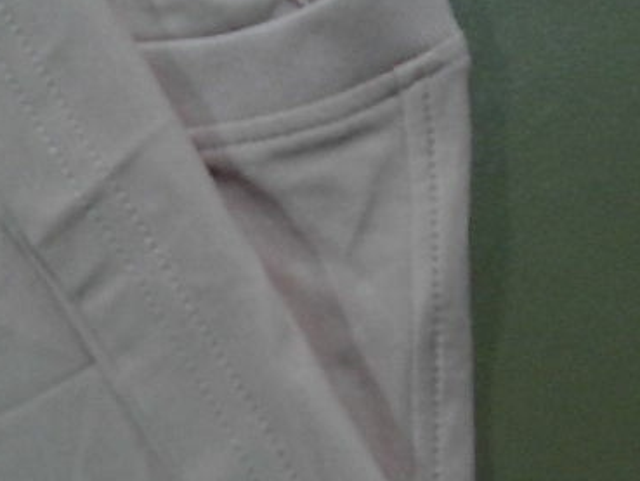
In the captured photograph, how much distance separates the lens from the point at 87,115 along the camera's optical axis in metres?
0.143

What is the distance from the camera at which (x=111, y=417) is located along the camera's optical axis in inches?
5.67

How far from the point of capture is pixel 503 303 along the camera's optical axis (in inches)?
5.69

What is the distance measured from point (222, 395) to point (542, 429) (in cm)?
5.7

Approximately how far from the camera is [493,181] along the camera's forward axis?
14.5 centimetres

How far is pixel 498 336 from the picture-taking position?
14.4cm

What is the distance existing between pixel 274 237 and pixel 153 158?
2.6cm

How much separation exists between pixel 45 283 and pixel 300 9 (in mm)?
67

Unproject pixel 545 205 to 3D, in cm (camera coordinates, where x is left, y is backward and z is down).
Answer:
(-4.0, -14.4, -0.6)

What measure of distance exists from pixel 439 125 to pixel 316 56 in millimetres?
25

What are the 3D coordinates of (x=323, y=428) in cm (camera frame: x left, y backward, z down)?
(-0.1, -14.0, 3.3)

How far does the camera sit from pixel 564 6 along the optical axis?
145 mm

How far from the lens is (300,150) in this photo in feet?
0.473

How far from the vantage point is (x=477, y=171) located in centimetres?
14.5

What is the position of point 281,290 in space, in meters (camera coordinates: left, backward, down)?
(0.007, -0.145, 0.009)

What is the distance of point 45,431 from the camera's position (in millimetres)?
145

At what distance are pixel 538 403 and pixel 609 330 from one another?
0.060 ft
